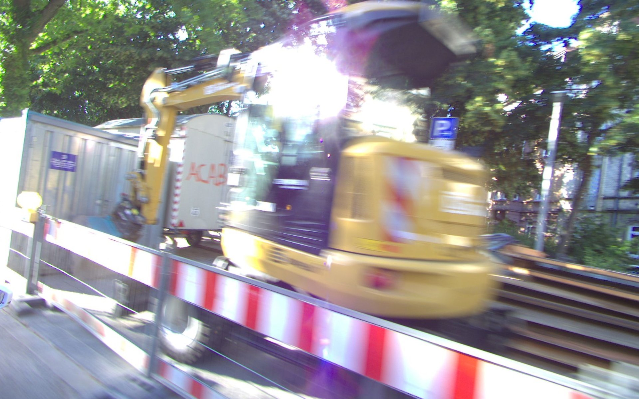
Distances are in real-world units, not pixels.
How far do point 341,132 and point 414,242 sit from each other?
793mm

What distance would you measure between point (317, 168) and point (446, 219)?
893 mm

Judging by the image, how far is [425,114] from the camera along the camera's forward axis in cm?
218

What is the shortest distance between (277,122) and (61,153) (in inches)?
164

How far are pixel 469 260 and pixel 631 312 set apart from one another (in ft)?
7.70

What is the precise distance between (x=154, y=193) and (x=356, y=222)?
12.6 feet

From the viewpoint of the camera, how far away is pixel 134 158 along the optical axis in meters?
5.65

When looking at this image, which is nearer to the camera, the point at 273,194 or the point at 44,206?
the point at 273,194

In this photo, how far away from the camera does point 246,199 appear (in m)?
2.77

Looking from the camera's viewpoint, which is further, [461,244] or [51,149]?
[51,149]

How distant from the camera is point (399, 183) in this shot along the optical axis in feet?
6.34

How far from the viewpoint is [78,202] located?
5027mm

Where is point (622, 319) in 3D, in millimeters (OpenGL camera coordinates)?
(2996, -1062, -3260)

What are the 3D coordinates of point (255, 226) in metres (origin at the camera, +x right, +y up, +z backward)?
(-0.53, -0.14, -2.65)

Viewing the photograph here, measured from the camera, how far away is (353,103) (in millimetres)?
2148

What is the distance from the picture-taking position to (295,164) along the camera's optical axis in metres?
2.40

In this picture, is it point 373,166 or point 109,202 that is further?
point 109,202

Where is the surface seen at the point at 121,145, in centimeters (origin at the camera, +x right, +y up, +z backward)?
(-331, 100, -545)

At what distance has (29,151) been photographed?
176 inches

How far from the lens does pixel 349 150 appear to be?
7.01ft

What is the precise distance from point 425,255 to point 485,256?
844 mm

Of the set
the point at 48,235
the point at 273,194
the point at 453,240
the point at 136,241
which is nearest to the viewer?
the point at 453,240

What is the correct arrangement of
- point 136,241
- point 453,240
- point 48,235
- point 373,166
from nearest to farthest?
point 373,166
point 453,240
point 48,235
point 136,241
